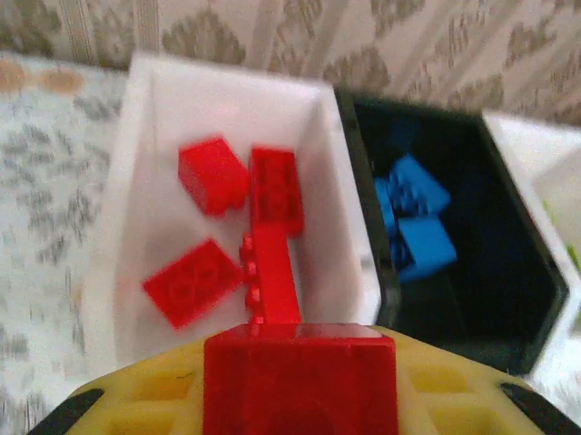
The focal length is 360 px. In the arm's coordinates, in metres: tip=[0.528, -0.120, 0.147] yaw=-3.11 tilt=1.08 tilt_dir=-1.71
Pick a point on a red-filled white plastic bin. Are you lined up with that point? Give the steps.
Red-filled white plastic bin: at (136, 181)
Spot straight below the gripper: (234, 403)
Offset right in the image ~ -0.065 m
Offset up in the image ~ 0.091 m
Image right, in the arm's axes = (cos(yaw), sin(yaw)) = (cos(-3.11), sin(-3.11)) = (-1.000, -0.032)
Image up, in the arm's axes = (-sin(yaw), cos(yaw)) = (0.032, -1.000)
Move = offset right * image right + offset up * image up = -0.065 * (-1.000, -0.032) + 0.091 * (0.032, -1.000) = (0.068, -0.089) m
Target = tip + move = (0.528, -0.120) + (0.068, -0.089) = (0.596, -0.209) m
Length of the move = sqrt(0.068**2 + (-0.089)**2) = 0.112 m
Lined up (within 0.02 m)? 0.112 >= 0.02, so no
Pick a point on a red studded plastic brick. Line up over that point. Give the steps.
Red studded plastic brick: at (299, 362)
Spot straight below the gripper: (234, 403)
Offset right in the image ~ -0.012 m (measured parallel to the ground, though from here the point appears right of the landing spot)
Offset up in the image ~ -0.013 m (measured parallel to the ground, though from here the point appears above the landing spot)
Image right, in the arm's axes = (cos(yaw), sin(yaw)) = (cos(-3.11), sin(-3.11)) = (-1.000, -0.032)
Image up, in the arm's axes = (-sin(yaw), cos(yaw)) = (0.032, -1.000)
Move = offset right * image right + offset up * image up = -0.012 * (-1.000, -0.032) + (-0.013) * (0.032, -1.000) = (0.012, 0.013) m
Target = tip + move = (0.528, -0.120) + (0.012, 0.013) = (0.540, -0.107) m
Length of the move = sqrt(0.012**2 + 0.013**2) = 0.018 m
Lined up before moving (within 0.02 m)? 0.018 < 0.02, so yes
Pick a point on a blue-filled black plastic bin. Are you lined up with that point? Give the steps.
Blue-filled black plastic bin: at (508, 272)
Spot straight below the gripper: (234, 403)
Offset right in the image ~ 0.158 m
Offset up in the image ~ 0.071 m
Image right, in the arm's axes = (cos(yaw), sin(yaw)) = (cos(-3.11), sin(-3.11)) = (-1.000, -0.032)
Image up, in the arm's axes = (-sin(yaw), cos(yaw)) = (0.032, -1.000)
Move = offset right * image right + offset up * image up = 0.158 * (-1.000, -0.032) + 0.071 * (0.032, -1.000) = (-0.156, -0.076) m
Target = tip + move = (0.528, -0.120) + (-0.156, -0.076) = (0.372, -0.196) m
Length of the move = sqrt((-0.156)**2 + (-0.076)**2) = 0.174 m
Lined up (within 0.02 m)? 0.174 >= 0.02, so no
